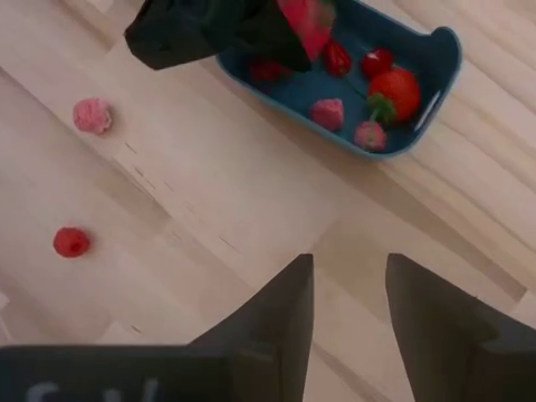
- Would a 10 inches advance of the TCP along its approach vector fall short of the red strawberry near 394,89?
- no
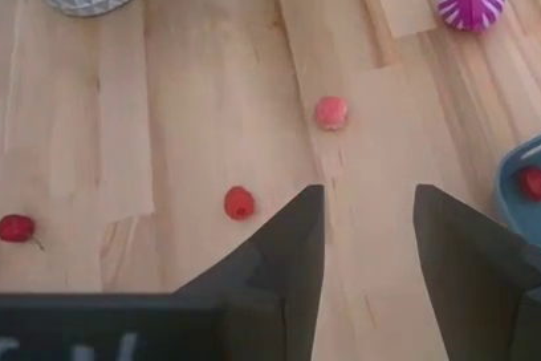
- Would a 3 inches advance of the TCP along its approach vector fall short of the red tomato near 533,179?
- yes
